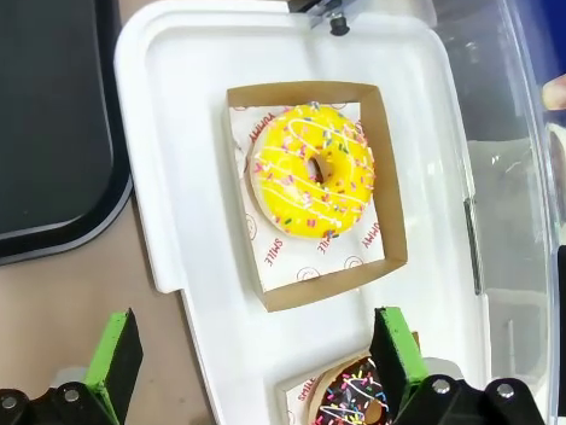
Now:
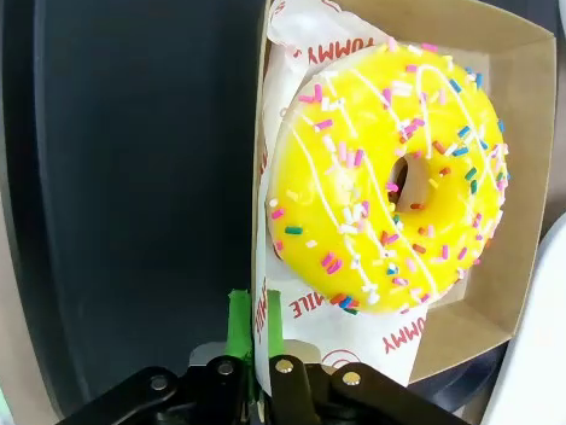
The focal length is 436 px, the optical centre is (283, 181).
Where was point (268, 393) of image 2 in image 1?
on the gripper
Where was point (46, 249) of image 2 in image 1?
out of view
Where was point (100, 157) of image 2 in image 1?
out of view
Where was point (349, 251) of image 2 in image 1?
moved
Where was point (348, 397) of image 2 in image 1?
on the gripper
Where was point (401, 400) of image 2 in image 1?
on the gripper
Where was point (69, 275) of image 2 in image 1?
out of view
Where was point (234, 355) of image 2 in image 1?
on the gripper
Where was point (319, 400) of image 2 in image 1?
on the gripper
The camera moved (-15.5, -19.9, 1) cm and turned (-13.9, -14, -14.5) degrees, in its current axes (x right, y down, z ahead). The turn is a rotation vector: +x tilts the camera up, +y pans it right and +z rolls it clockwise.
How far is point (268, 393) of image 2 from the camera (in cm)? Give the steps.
Same point in image 1: it moves with the camera, so can't triangulate
Depth by eye: about 9.2 cm
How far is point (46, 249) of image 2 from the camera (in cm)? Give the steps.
Same point in image 1: out of view, so can't triangulate
Depth by eye: about 17.0 cm
